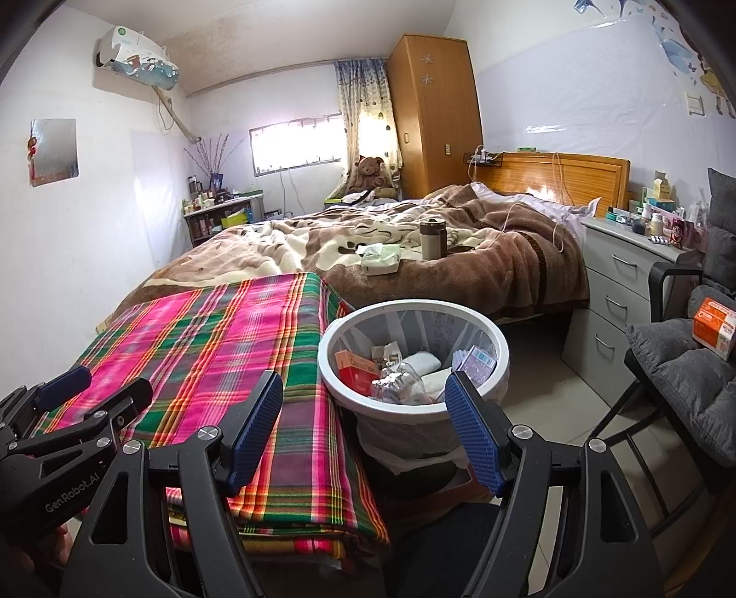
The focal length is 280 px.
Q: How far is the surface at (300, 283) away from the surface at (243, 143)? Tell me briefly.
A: roughly 2653 millimeters
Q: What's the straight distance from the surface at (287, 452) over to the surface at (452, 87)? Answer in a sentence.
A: That's roughly 2533 millimeters.
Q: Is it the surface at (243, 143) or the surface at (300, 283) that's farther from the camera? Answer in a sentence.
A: It's the surface at (243, 143).
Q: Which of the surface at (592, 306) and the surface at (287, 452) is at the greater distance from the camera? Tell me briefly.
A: The surface at (592, 306).
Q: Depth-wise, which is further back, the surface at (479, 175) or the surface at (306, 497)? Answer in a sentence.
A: The surface at (479, 175) is more distant.
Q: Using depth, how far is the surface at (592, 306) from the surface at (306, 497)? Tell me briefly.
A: 1015 millimeters
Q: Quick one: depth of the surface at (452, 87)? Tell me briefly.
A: 1701 millimeters or so.
